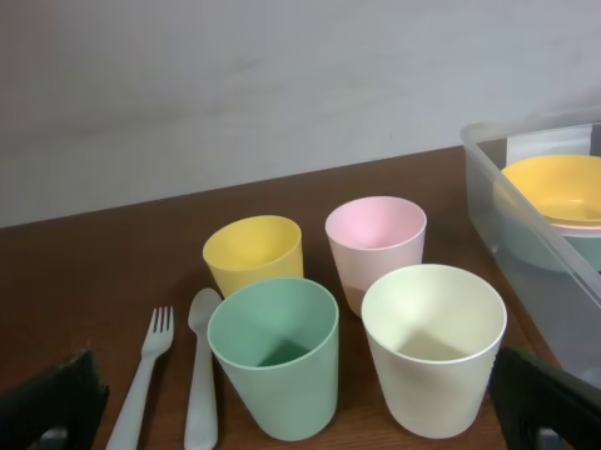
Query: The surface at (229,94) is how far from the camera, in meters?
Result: 0.56 m
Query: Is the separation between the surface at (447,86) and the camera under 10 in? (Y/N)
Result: N
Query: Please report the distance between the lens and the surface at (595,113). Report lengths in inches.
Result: 15 in
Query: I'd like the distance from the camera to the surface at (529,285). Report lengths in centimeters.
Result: 30 cm
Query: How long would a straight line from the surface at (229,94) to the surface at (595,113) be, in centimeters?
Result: 43 cm
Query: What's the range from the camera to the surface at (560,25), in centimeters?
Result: 53 cm
